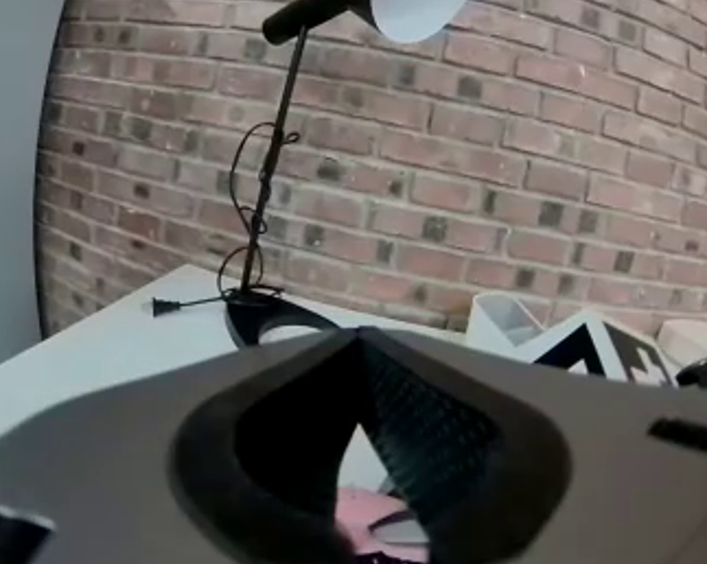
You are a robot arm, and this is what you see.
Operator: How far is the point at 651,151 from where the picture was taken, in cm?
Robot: Approx. 44.2 cm
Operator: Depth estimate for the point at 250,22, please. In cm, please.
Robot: Approx. 41.2 cm
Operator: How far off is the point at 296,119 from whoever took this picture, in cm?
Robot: Approx. 47.4 cm
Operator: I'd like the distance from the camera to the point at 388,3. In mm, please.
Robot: Approx. 257 mm
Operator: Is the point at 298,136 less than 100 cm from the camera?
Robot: Yes
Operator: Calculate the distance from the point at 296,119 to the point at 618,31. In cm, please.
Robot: Approx. 59.5 cm
